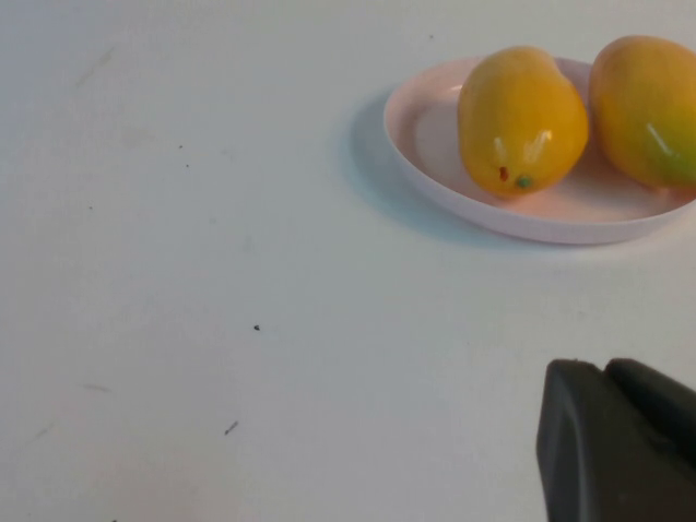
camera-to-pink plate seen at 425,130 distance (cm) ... 40.5
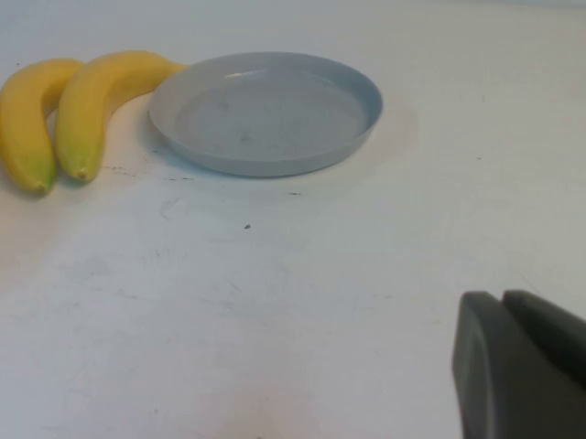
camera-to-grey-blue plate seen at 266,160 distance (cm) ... 39.4
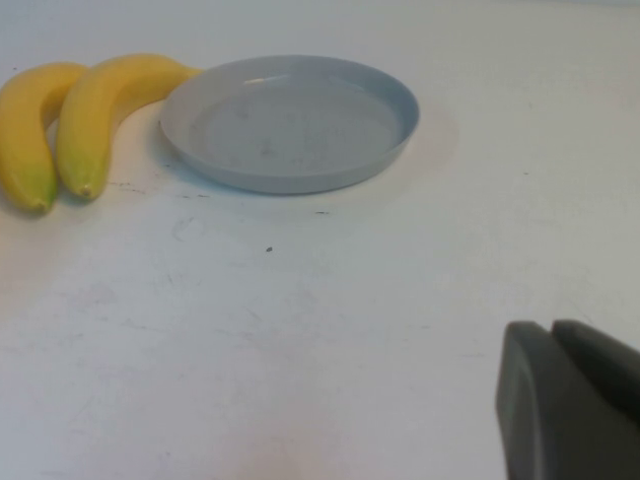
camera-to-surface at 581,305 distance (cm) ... 32.9
